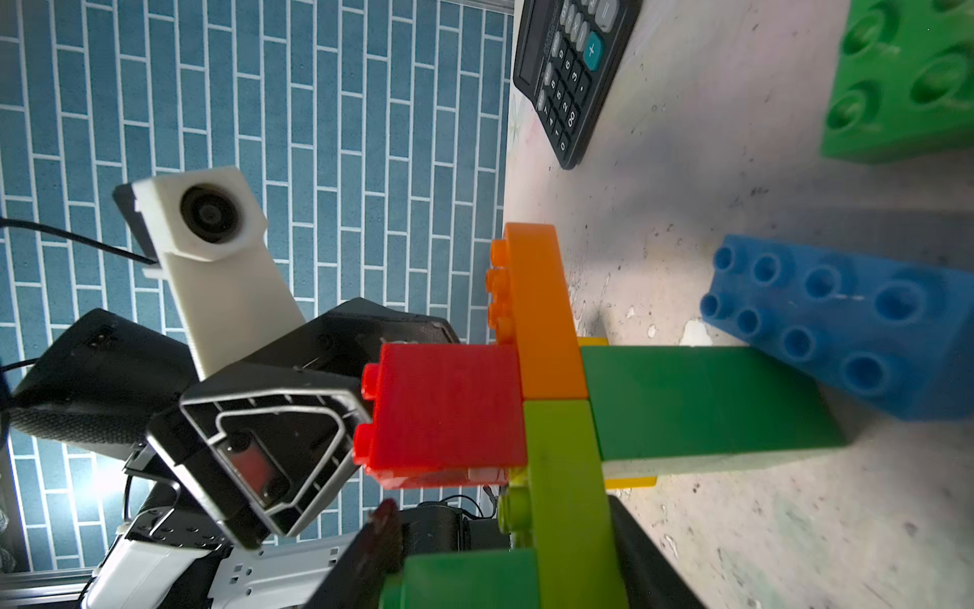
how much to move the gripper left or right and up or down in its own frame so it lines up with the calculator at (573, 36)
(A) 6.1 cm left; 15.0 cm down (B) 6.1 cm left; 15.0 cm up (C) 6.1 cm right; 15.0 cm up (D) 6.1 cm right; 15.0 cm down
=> (C) 6.1 cm right; 15.0 cm up
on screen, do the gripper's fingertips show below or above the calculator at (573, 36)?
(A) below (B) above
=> (A) below
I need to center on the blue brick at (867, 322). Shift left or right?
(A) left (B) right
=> (B) right
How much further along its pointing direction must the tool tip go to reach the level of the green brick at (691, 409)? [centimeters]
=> 1.6 cm
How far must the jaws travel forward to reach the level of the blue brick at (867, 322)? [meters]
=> 0.010 m
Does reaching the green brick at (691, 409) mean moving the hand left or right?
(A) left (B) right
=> (B) right
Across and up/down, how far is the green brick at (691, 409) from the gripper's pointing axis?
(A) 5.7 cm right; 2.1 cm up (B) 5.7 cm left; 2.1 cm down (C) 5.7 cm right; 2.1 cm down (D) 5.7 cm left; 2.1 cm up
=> (A) 5.7 cm right; 2.1 cm up
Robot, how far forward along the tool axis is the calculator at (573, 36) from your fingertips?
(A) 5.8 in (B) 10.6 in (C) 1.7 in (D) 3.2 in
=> (B) 10.6 in
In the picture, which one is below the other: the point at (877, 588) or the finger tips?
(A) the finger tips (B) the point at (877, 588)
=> (B) the point at (877, 588)
